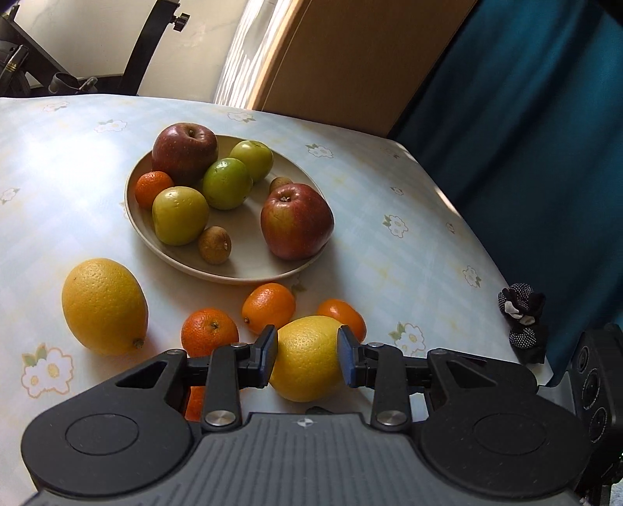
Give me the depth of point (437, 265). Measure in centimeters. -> 37.0 centimeters
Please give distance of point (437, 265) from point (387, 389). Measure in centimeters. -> 33.6 centimeters
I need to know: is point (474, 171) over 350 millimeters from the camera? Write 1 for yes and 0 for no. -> 1
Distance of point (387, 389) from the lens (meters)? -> 0.073 meters
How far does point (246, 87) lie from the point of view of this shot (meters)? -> 0.584 meters
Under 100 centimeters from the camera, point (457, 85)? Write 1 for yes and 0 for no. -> 1
